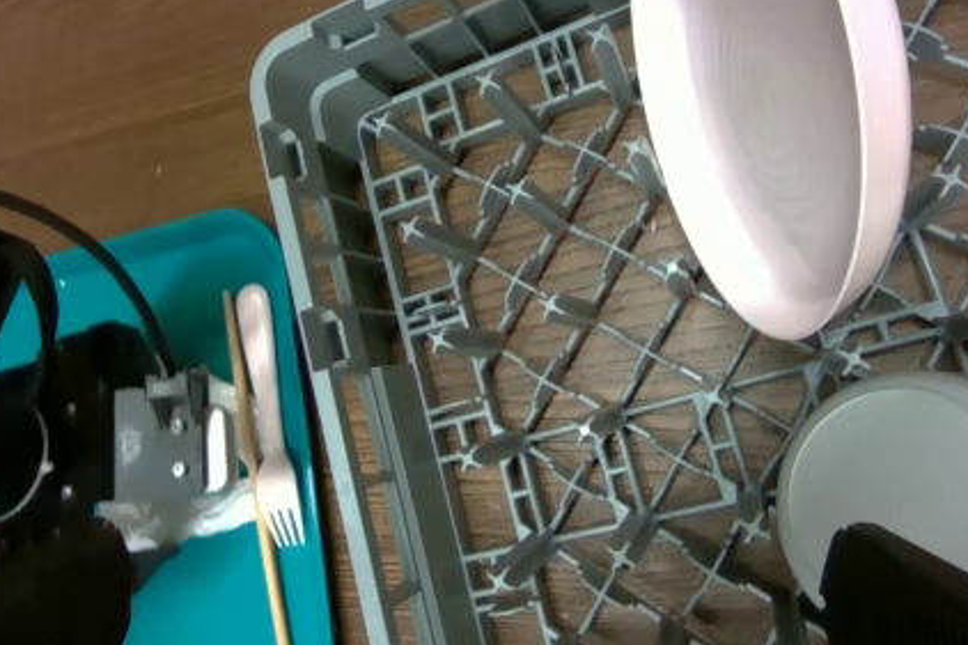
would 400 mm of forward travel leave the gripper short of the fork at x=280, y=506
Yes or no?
no
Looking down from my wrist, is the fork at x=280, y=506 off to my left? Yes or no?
yes
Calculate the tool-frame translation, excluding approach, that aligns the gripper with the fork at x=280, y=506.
116 mm left, 225 mm down
